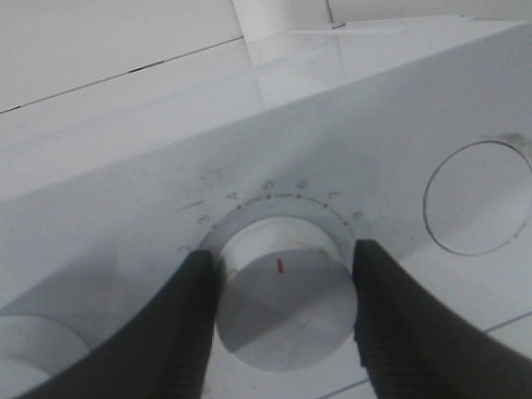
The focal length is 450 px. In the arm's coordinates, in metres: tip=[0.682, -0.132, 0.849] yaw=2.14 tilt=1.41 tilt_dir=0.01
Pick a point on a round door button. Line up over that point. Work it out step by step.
Round door button: pixel (480, 198)
Where the gripper would land: (274, 281)
Offset right in the image ≈ -0.005 m (measured parallel to the ground, though from here the point appears right of the landing spot)
Offset up in the image ≈ -0.008 m (measured parallel to the ground, though from here the point appears above the landing spot)
Image right, in the arm's axes = (cos(yaw), sin(yaw)) = (cos(2.14), sin(2.14)) = (-0.539, 0.842)
Image up, in the arm's axes = (-sin(yaw), cos(yaw)) = (-0.842, -0.539)
Move = offset right · image right + offset up · image up = -0.005 · (-0.539, 0.842) + (-0.008) · (-0.842, -0.539) = (0.009, 0.000) m
New position = tip + move = (0.682, -0.132) + (0.009, 0.000) = (0.691, -0.132) m
Distance to move = √(0.009² + 0.000²) = 0.009 m
Lined up before the move (within 0.02 m)? 0.009 < 0.02, so yes
